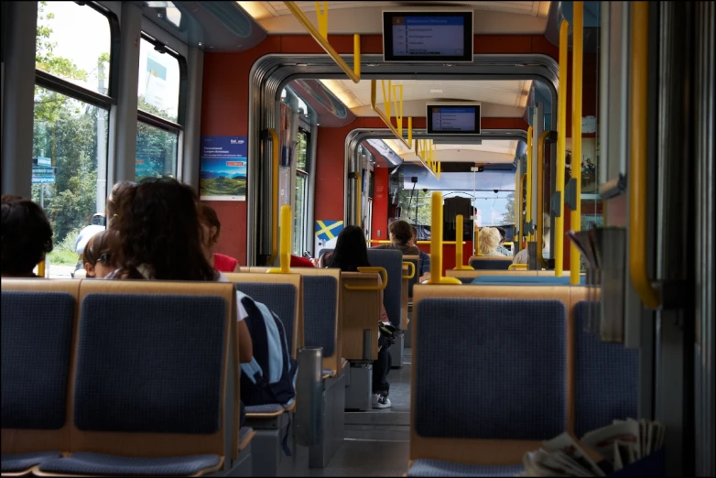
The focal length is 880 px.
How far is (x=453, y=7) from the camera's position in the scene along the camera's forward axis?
6766 millimetres

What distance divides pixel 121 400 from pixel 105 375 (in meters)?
0.09

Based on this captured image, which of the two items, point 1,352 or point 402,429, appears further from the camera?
point 402,429

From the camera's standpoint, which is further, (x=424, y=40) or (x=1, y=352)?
(x=424, y=40)

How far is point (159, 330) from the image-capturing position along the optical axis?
261cm

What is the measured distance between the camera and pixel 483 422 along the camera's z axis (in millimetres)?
2766

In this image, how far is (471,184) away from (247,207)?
18394 millimetres

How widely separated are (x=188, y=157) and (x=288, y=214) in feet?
14.1

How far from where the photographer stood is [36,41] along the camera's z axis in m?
4.69

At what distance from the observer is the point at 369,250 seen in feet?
26.3

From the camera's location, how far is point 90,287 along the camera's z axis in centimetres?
270

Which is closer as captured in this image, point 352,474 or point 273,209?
point 352,474

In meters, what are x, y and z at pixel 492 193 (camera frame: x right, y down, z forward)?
(3.93, -1.33, 25.64)

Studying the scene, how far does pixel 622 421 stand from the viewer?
7.34ft

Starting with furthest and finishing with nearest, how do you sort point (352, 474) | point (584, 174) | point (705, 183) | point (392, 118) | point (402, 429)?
point (392, 118) > point (402, 429) > point (352, 474) > point (584, 174) > point (705, 183)

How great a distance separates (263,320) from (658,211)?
1535 mm

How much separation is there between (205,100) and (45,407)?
215 inches

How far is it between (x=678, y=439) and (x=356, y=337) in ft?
14.0

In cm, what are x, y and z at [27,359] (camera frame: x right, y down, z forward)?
(-101, 37, 267)

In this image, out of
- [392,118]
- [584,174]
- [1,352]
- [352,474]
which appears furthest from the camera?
[392,118]

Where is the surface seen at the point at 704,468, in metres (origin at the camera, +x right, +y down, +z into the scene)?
(0.78, 0.51, 1.96)

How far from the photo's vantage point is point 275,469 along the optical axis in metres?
3.05

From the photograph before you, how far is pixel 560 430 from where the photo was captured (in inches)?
109
